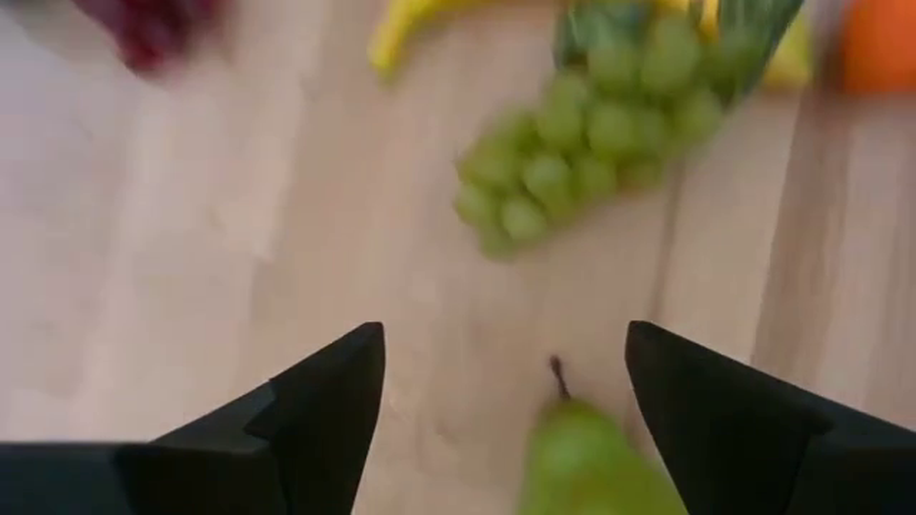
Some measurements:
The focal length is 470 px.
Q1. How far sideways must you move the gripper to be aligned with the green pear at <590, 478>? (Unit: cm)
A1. Looks like 4 cm right.

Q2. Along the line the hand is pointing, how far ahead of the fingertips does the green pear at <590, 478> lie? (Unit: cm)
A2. About 3 cm.

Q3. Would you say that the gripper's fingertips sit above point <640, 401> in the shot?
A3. Yes.

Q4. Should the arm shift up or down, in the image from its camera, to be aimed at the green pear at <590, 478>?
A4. I'd say down.

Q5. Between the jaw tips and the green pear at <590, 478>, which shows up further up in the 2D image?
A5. The jaw tips are further up in the 2D image.

